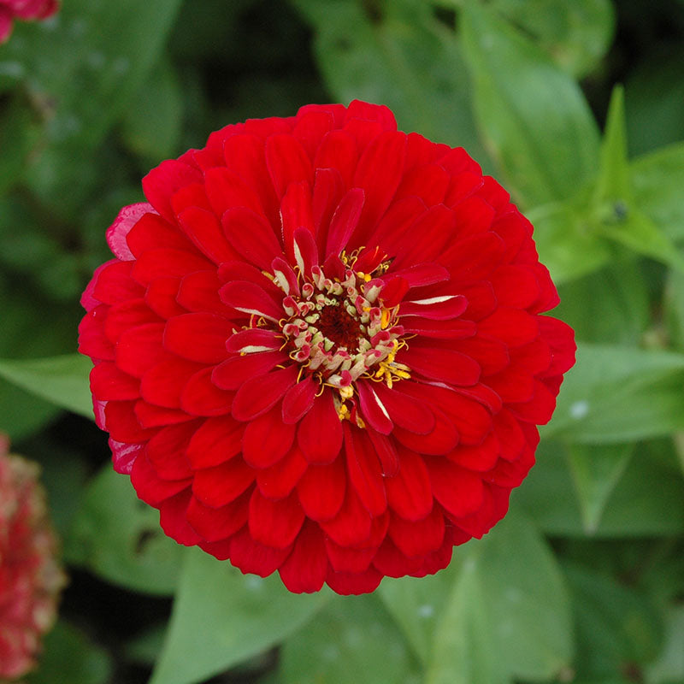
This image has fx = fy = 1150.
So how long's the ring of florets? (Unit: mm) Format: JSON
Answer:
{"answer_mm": 25}
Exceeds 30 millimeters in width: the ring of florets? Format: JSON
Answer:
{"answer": false}
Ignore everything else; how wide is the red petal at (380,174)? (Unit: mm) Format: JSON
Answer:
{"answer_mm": 7}
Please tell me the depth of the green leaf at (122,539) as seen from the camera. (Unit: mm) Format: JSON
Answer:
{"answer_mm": 264}
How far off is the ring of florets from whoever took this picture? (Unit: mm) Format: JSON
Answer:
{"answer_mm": 205}
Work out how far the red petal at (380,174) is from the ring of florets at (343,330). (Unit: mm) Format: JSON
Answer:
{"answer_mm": 31}
